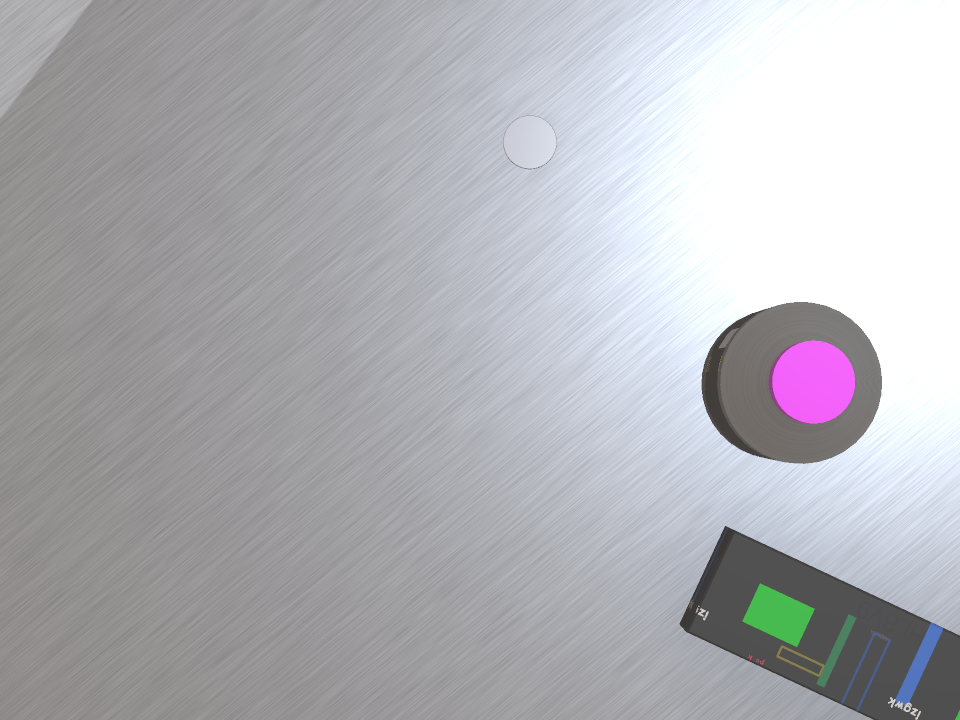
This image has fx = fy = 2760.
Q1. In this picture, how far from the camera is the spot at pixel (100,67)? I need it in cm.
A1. Roughly 112.7 cm.

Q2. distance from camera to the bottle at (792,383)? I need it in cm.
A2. 99.7 cm or so.

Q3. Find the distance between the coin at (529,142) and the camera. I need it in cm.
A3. 112.4 cm.

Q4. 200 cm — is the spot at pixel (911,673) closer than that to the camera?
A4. Yes.

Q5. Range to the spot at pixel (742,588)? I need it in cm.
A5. Estimated at 108.3 cm.

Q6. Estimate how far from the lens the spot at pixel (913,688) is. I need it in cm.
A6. Its depth is about 108.3 cm.

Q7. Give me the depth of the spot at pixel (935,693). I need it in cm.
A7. About 108.3 cm.

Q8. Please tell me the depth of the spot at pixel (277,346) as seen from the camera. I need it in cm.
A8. That's 112.5 cm.

